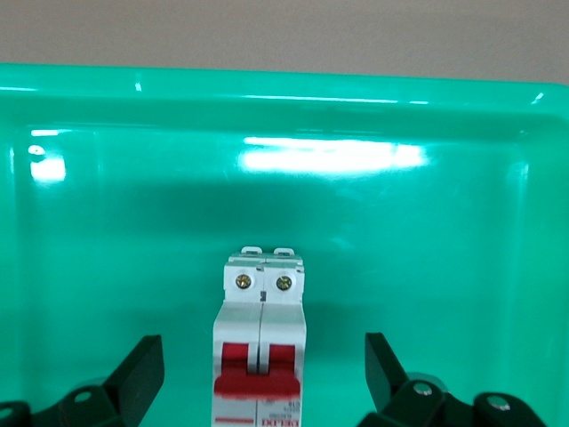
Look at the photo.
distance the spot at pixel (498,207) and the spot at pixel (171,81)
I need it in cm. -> Around 18.7 cm, point to point.
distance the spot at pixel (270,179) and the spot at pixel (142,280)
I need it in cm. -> Around 9.3 cm, point to point.
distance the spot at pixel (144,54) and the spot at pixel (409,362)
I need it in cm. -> Around 23.0 cm, point to point.
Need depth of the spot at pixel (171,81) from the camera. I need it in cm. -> Looks like 16.0 cm.
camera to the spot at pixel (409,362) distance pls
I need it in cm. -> I'd say 20.4 cm.
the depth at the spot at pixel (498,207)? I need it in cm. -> The depth is 19.4 cm.
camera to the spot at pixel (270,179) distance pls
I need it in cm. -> 19.1 cm or so.
